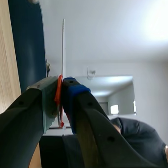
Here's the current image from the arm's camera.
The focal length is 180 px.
### Length of the straight line joining the surface at <59, 10> and the surface at <156, 97>? I need it in feet.
6.5

### How far away from the viewer does the surface at <54, 64> sit? I need it in feet.
9.2

### What's the additional depth of the surface at <156, 97> compared with the surface at <59, 10>? I need it in feet.
4.0

### Please tell me the depth of the surface at <101, 98> as seen from the camera. I need it in feet.
10.9

### Check whether the surface at <22, 28> lies at a greater depth than the surface at <90, 56>. Answer yes or no.
No

### Compute the depth of the surface at <142, 75> in camera coordinates. I need it in feet.
9.2

### Give me the direct distance from the surface at <101, 98> to the surface at <22, 28>. I need it in feet.
9.4

### Taking depth into account, what's the distance between the surface at <90, 56> and the surface at <54, 64>? I need it in feet.
2.1

